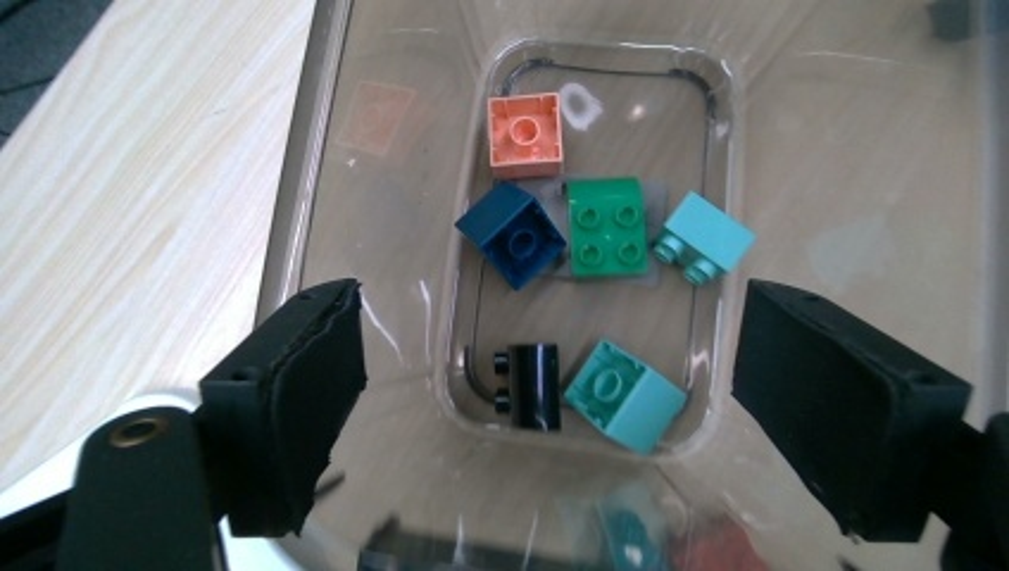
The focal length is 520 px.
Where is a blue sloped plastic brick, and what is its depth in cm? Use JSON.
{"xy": [505, 224], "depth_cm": 21.9}
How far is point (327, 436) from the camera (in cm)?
8.1
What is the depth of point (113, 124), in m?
0.282
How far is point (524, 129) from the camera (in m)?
0.233
